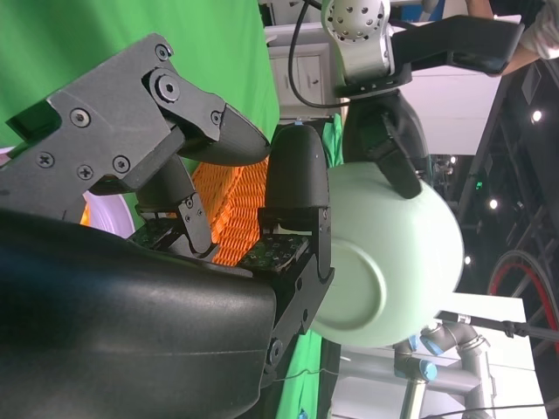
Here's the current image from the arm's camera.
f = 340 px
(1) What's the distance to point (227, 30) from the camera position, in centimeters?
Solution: 58.3
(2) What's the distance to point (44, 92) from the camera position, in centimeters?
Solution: 26.4
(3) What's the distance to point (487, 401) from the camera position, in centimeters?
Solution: 150.3
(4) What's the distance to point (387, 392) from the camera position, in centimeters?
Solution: 179.3
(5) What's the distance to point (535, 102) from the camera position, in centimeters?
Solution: 454.2
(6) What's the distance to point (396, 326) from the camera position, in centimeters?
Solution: 32.8
